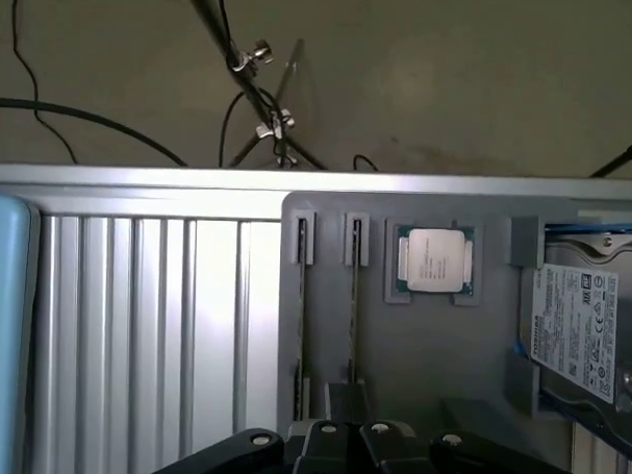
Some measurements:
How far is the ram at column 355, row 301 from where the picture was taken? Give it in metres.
0.286m
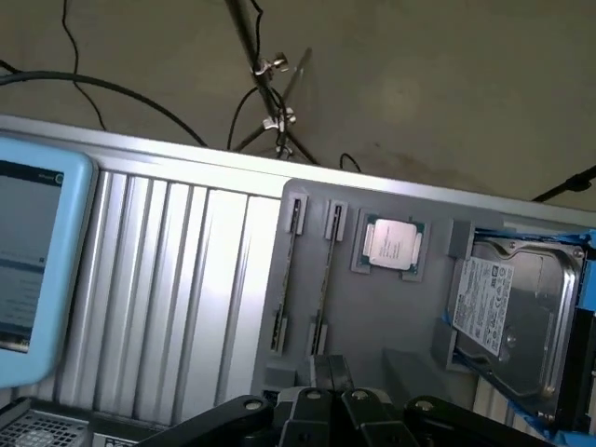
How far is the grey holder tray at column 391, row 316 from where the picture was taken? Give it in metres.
0.343m
